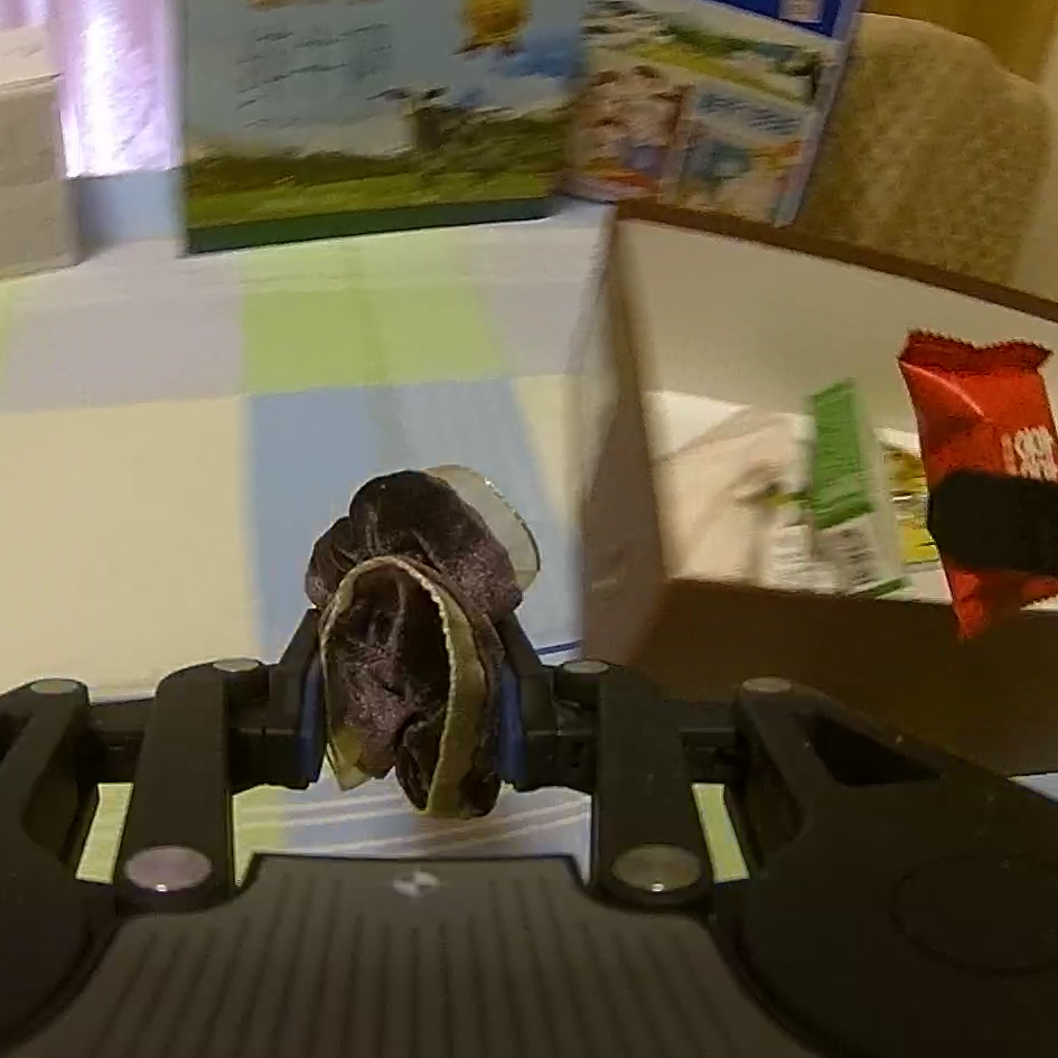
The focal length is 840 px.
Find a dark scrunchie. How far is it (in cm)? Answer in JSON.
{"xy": [410, 581], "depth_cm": 13.0}
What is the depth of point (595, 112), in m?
0.608
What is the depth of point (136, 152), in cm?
142.0
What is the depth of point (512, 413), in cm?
45.2
